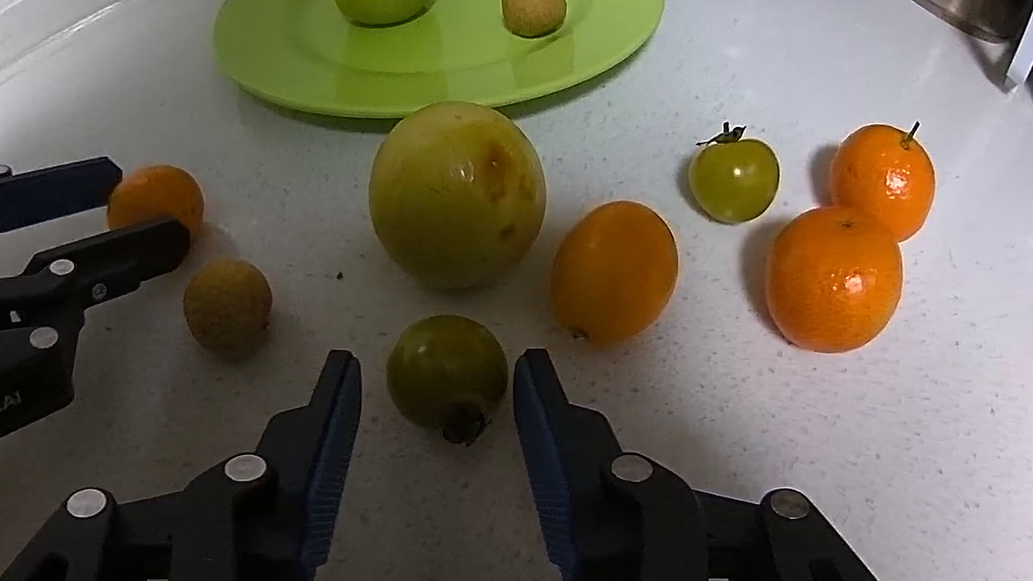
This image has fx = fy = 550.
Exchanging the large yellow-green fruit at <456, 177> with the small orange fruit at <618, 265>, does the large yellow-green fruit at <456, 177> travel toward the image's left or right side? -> right
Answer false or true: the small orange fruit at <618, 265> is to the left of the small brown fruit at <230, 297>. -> false
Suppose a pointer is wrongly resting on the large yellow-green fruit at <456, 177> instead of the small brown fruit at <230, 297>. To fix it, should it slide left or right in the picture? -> left
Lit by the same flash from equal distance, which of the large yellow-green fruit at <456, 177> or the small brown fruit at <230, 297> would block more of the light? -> the large yellow-green fruit
